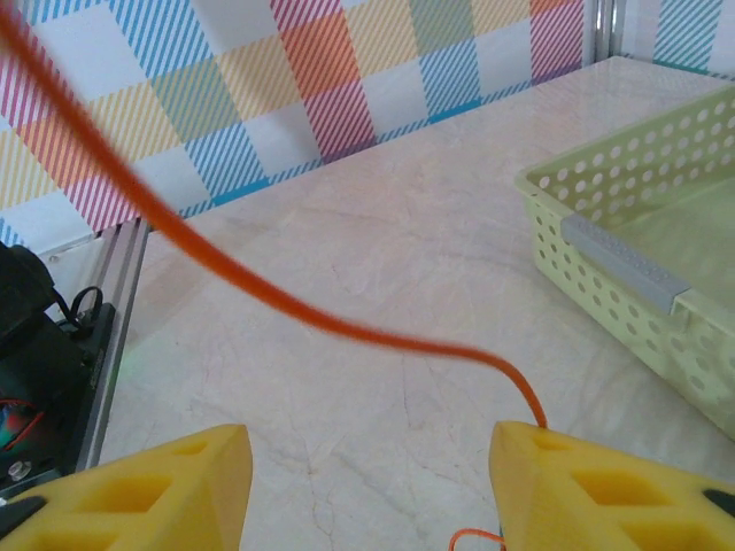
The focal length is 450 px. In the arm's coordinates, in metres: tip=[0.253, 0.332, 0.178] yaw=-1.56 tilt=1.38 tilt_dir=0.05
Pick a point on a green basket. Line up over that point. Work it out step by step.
Green basket: pixel (632, 211)
Going straight down, the gripper lands: below the image
Error right in the image ≈ 0.186 m
Error up in the image ≈ 0.261 m
Image right, in the arm's axes = (cos(yaw), sin(yaw)) = (cos(-1.56), sin(-1.56)) = (0.011, -1.000)
Image up, in the arm's axes = (-sin(yaw), cos(yaw)) = (1.000, 0.011)
Move = error right × image right + error up × image up = 0.186 × (0.011, -1.000) + 0.261 × (1.000, 0.011) = (0.263, -0.183) m
Target = tip + move = (0.253, 0.332) + (0.263, -0.183) = (0.516, 0.149) m
Length of the move = √(0.263² + (-0.183)²) = 0.320 m
Lined up to begin with (within 0.02 m)? 0.320 ≥ 0.02, so no
